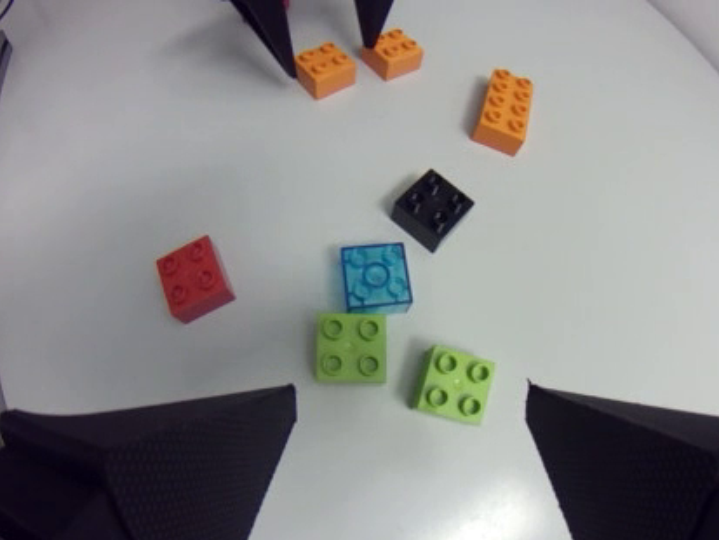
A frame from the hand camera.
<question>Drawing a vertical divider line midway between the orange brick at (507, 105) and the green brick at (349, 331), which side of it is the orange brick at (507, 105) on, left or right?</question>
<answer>Right</answer>
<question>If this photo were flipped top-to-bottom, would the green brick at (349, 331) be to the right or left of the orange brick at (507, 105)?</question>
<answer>Left</answer>
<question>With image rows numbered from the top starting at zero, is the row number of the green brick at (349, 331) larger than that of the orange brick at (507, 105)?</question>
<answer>Yes</answer>
